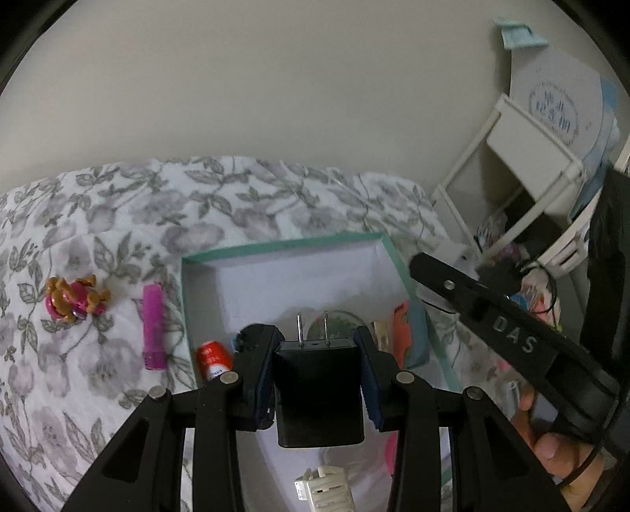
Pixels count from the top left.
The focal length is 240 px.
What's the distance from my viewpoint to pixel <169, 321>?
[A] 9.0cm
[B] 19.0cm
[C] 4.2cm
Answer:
[B]
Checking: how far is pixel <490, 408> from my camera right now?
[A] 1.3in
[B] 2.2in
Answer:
[B]
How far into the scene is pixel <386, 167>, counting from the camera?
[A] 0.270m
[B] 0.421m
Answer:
[B]
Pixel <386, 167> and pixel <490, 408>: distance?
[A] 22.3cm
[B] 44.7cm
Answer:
[B]
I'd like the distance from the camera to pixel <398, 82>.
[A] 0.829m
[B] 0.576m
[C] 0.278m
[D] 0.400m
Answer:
[C]
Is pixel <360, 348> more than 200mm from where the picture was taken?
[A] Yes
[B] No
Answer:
[B]
